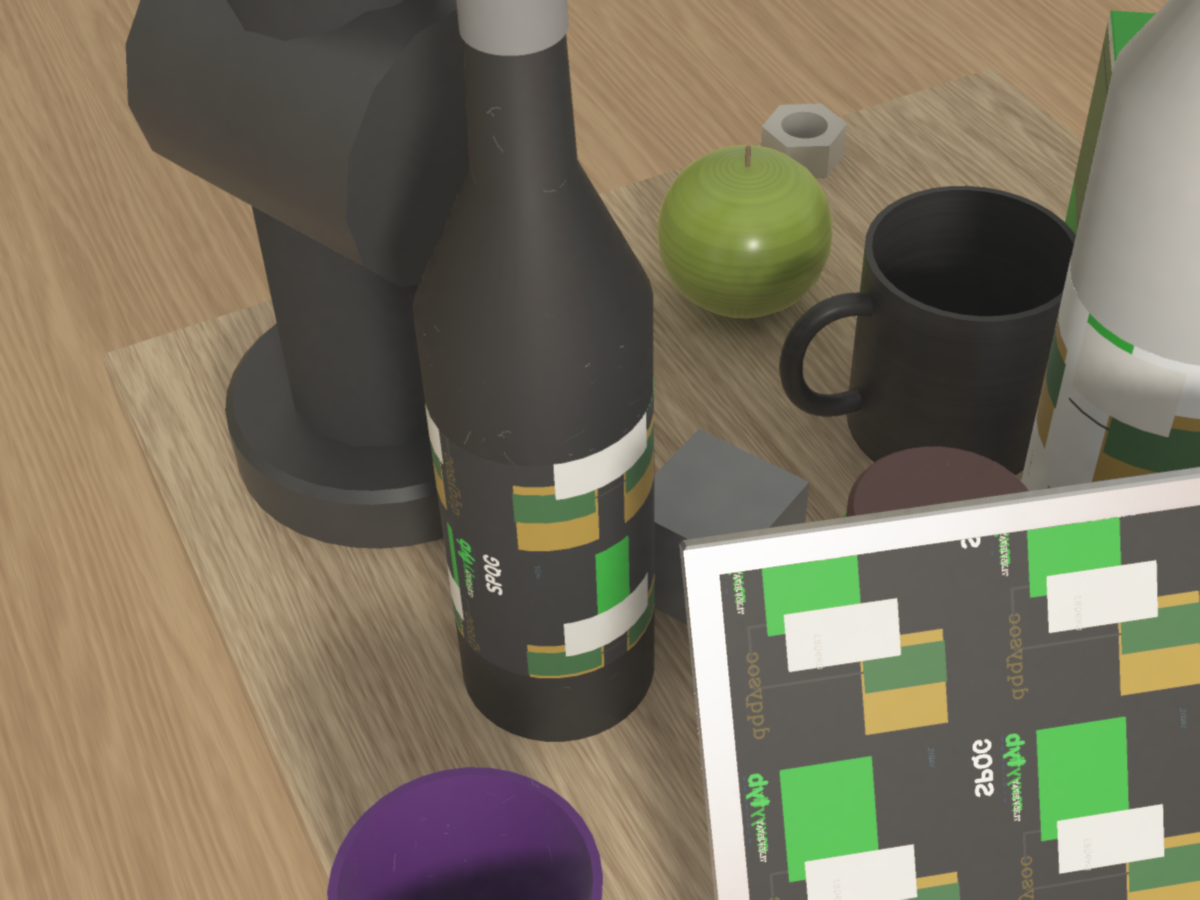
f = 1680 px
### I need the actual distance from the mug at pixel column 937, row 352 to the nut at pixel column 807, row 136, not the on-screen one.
264 mm

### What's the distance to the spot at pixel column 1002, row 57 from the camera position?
2167 mm

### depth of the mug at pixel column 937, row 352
669 mm

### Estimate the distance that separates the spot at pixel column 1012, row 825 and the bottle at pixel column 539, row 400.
189 mm

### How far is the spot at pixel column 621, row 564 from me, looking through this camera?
577 mm

